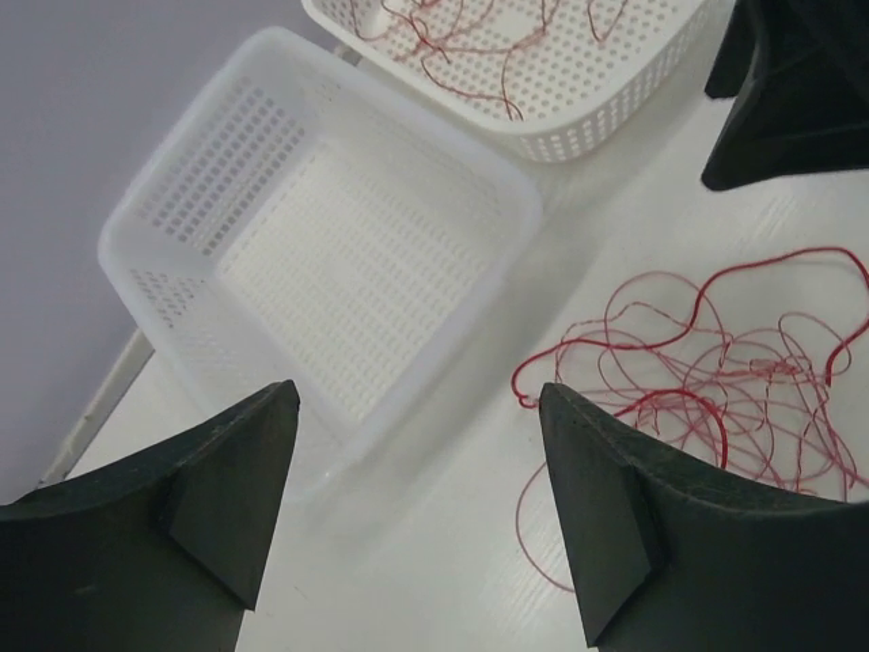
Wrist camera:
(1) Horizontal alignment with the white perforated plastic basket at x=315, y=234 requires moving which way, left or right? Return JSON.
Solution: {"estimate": "left"}
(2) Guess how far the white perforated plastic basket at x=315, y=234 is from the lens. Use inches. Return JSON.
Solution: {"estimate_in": 19.9}
